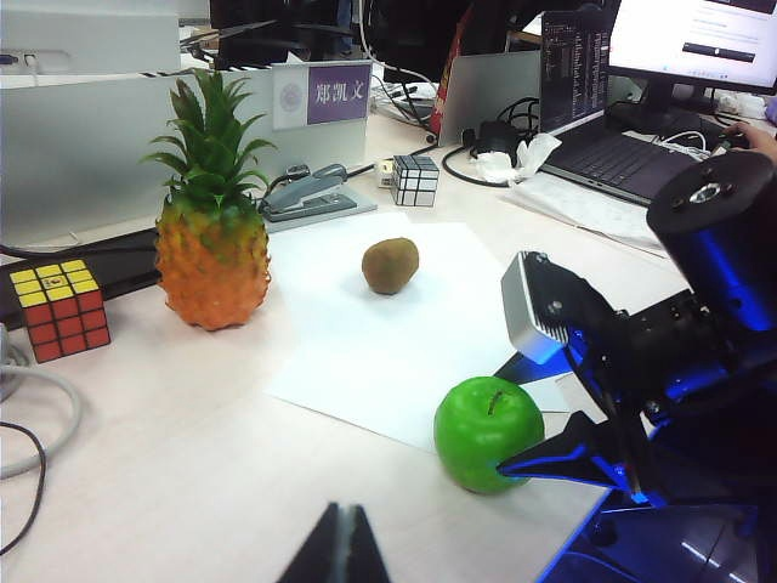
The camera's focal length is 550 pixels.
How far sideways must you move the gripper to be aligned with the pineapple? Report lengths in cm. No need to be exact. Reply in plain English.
Measured left/right from the fingertips, the pineapple sits 15 cm to the left.
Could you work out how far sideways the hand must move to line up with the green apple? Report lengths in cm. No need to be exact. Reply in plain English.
The left-right offset of the green apple with respect to the end effector is 7 cm to the right.
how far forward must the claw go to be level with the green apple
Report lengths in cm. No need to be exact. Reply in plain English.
Ignoring sideways offset, the green apple is ahead of the fingertips along the gripper's pointing direction by 23 cm.
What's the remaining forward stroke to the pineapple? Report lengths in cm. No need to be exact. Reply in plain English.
Projected onto the approach axis, the distance from the fingertips to the pineapple comes to 36 cm.
